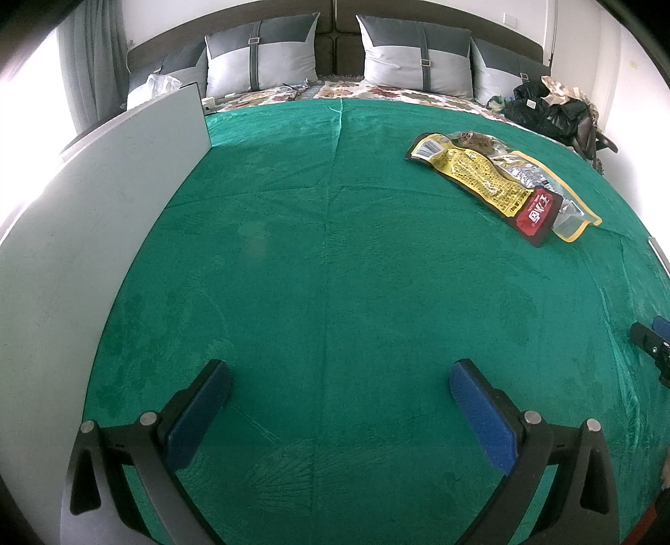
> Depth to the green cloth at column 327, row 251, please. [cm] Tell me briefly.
Its depth is about 15.4 centimetres.
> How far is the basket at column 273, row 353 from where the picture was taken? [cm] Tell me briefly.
No basket in view, so I can't say.
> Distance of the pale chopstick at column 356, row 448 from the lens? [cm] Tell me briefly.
This photo doesn't show any pale chopstick.
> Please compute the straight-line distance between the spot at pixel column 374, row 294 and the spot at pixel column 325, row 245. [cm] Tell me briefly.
Best guess: 4.6 centimetres.
